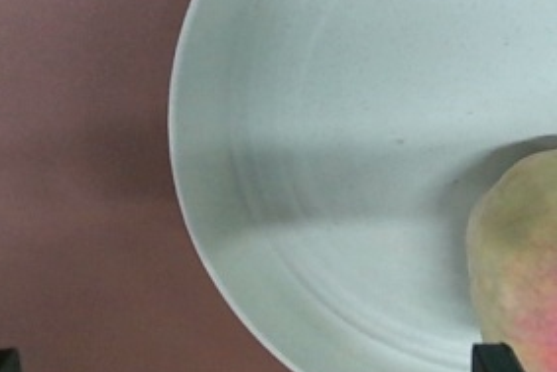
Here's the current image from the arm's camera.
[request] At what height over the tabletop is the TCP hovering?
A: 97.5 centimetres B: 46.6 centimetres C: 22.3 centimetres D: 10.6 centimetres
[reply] D: 10.6 centimetres
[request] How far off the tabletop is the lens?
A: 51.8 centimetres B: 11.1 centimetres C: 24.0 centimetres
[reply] C: 24.0 centimetres
